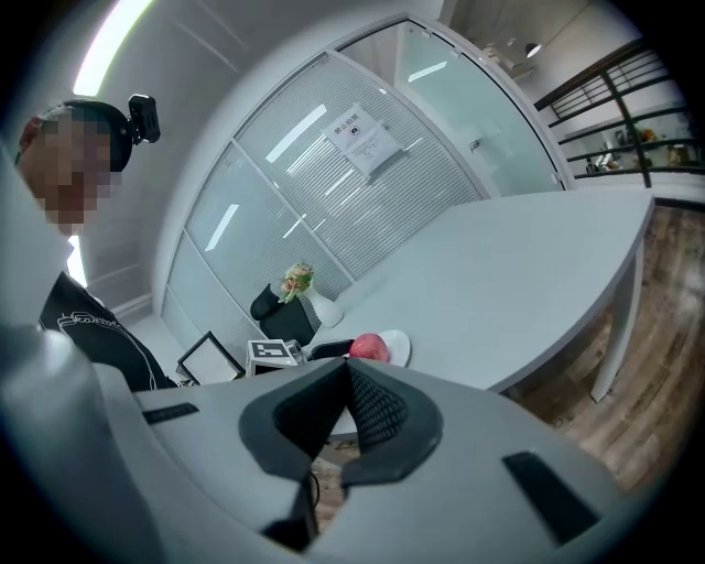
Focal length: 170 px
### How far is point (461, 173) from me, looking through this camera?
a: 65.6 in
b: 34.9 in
b

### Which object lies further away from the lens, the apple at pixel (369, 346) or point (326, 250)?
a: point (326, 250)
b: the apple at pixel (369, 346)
a

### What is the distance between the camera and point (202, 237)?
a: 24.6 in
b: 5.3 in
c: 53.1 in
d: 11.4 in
c

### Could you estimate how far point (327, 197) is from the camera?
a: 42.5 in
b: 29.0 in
a

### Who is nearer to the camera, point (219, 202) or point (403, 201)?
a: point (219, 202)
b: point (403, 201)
b

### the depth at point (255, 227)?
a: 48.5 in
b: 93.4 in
a

